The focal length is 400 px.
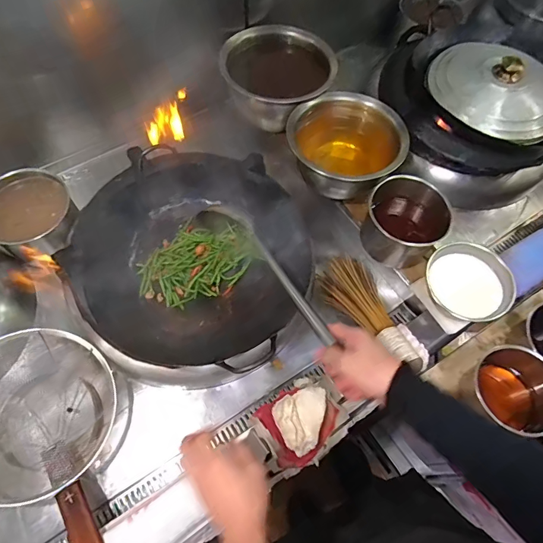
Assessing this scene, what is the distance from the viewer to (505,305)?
0.759m

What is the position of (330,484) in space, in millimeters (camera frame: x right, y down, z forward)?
(197, 717, 1331)

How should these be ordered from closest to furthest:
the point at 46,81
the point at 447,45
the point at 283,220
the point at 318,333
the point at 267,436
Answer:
the point at 318,333 → the point at 267,436 → the point at 283,220 → the point at 447,45 → the point at 46,81

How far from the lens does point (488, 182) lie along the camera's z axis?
3.190ft

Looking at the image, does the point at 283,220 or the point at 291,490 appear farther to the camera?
the point at 291,490

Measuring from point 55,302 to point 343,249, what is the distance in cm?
67.2

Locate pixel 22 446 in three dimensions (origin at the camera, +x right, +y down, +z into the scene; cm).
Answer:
(-47.0, 33.1, 74.8)

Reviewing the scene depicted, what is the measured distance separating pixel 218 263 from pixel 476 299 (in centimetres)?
57.0

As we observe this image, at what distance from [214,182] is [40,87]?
0.682 meters

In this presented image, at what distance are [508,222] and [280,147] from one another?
2.028ft

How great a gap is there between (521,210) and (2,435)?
1.304 m

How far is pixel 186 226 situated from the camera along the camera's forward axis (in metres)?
0.871

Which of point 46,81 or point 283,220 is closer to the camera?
point 283,220

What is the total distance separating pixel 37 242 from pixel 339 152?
2.402 ft

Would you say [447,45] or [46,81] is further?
[46,81]

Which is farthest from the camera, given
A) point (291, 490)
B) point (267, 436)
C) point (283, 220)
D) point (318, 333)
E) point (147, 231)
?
point (291, 490)

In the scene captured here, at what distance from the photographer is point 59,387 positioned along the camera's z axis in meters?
0.801

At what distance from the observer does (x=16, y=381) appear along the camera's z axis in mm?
813

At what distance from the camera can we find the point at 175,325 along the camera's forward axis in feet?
2.573

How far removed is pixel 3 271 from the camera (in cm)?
84.1

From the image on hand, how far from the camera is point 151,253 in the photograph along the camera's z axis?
0.840 metres

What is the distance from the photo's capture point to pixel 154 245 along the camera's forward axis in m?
0.845

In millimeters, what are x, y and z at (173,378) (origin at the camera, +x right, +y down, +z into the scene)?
(-193, 209, 774)
